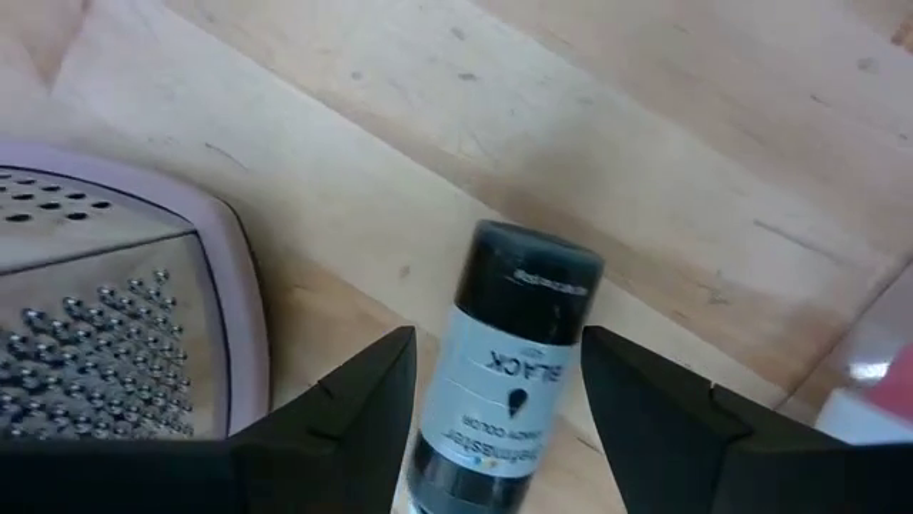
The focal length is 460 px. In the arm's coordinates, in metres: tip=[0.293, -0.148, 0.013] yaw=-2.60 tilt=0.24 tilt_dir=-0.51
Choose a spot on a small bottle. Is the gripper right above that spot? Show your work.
Small bottle: pixel (502, 386)
Going straight down, the gripper lands at: (503, 341)
Offset right in the picture ≈ 0.000 m
Offset up in the picture ≈ -0.009 m
Picture right, in the arm's axes = (cos(yaw), sin(yaw)) = (cos(-2.60), sin(-2.60)) = (-0.857, -0.516)
Picture up, in the arm's axes = (-sin(yaw), cos(yaw)) = (0.516, -0.857)
Move = offset right × picture right + offset up × picture up = 0.000 × (-0.857, -0.516) + (-0.009) × (0.516, -0.857) = (-0.005, 0.008) m
New position = tip + move = (0.293, -0.148) + (-0.005, 0.008) = (0.288, -0.140) m
Length of the move = √((-0.005)² + 0.008²) = 0.009 m
Lined up (within 0.02 m)? 0.009 < 0.02, so yes
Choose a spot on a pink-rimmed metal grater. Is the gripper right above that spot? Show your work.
Pink-rimmed metal grater: pixel (121, 336)
Going straight down, the gripper lands at: (503, 341)
Offset right in the picture ≈ -0.086 m
Offset up in the picture ≈ 0.003 m
Picture right, in the arm's axes = (cos(yaw), sin(yaw)) = (cos(-2.60), sin(-2.60)) = (-0.857, -0.516)
Picture up, in the arm's axes = (-sin(yaw), cos(yaw)) = (0.516, -0.857)
Move = offset right × picture right + offset up × picture up = -0.086 × (-0.857, -0.516) + 0.003 × (0.516, -0.857) = (0.075, 0.042) m
New position = tip + move = (0.293, -0.148) + (0.075, 0.042) = (0.368, -0.106) m
Length of the move = √(0.075² + 0.042²) = 0.086 m
Lined up (within 0.02 m)? 0.086 ≥ 0.02, so no
